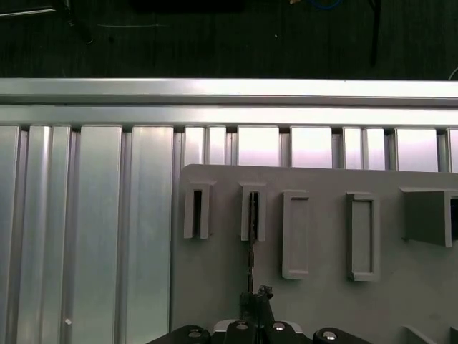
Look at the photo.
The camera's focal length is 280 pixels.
Would a gripper starting at the right edge of the image have more or less risk of hitting the grey fixture tray at (356,252) than one at the left edge? Format: JSON
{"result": "more"}
Moving the grey fixture tray at (356,252) the least distance sideways to touch a side border, which border, right or left, would it touch? Format: JSON
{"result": "right"}
